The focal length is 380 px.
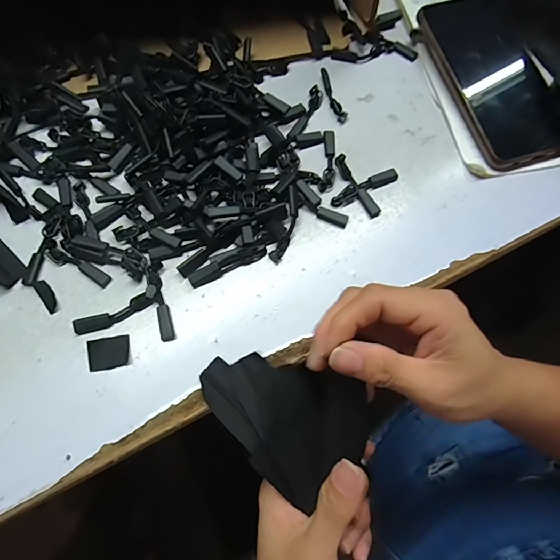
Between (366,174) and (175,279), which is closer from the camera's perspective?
(175,279)

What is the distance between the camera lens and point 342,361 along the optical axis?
0.193 m

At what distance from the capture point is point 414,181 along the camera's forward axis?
0.304 meters

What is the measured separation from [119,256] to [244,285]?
9.2 centimetres

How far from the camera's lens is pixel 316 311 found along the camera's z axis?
0.866 ft

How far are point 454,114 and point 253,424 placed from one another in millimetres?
292

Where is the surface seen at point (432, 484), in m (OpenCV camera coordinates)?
(0.152, 0.203, 0.380)

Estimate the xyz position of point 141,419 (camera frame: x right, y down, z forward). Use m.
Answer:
(-0.087, 0.087, 0.238)

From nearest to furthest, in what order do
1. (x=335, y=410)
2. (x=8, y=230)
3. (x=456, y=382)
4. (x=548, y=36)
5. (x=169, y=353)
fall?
(x=456, y=382) < (x=335, y=410) < (x=169, y=353) < (x=8, y=230) < (x=548, y=36)

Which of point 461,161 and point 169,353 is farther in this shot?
point 461,161

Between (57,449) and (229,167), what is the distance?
0.218m

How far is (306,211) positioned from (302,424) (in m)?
0.155

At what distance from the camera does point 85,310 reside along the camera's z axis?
262 mm

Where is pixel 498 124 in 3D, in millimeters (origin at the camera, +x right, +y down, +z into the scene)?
(176, -125, 307)

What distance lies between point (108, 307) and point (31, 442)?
0.303 feet

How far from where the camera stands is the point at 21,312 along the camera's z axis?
0.859ft

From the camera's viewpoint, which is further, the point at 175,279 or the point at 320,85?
the point at 320,85

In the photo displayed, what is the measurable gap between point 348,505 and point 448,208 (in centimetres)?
21.9

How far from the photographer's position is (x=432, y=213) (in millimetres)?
294

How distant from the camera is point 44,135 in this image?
30.8cm

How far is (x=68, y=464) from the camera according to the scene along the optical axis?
0.229m

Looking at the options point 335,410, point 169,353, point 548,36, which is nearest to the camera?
point 335,410

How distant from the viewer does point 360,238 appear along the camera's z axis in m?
0.285
